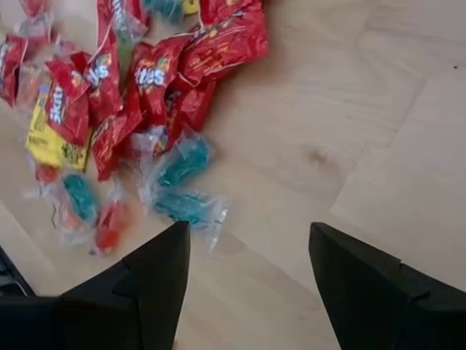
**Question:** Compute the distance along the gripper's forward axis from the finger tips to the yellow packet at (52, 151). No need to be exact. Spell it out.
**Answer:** two hundred one millimetres

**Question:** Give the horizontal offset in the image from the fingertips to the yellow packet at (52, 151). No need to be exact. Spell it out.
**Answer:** left: one hundred seventy-seven millimetres

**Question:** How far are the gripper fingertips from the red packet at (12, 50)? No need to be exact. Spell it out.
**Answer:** three hundred ninety-seven millimetres

